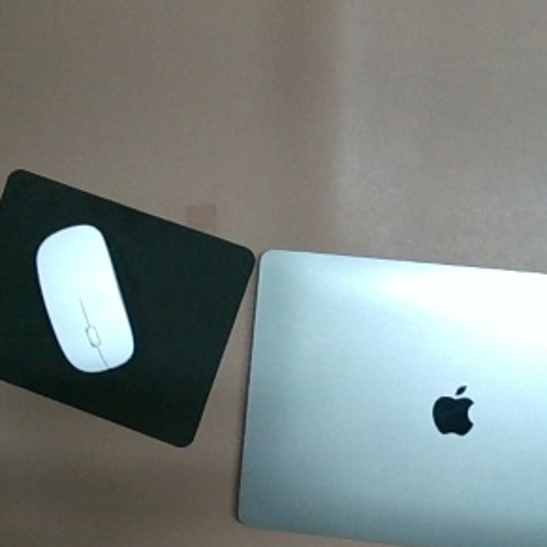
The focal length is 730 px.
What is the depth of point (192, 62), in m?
0.553
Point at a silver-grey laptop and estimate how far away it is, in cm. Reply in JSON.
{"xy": [459, 408], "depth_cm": 53.7}
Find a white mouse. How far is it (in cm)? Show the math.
Location: (83, 299)
Opposite edges: (63, 230), (104, 371)
Span in pixels = √((104 − 63)² + (371 − 230)²) = 147 px
Physical span ≈ 11.1 cm
Depth = focal length × physical span ÷ span in pixels = 730 × 11.1 ÷ 147 = 55.1 cm
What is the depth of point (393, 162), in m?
0.541
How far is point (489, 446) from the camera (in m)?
0.536
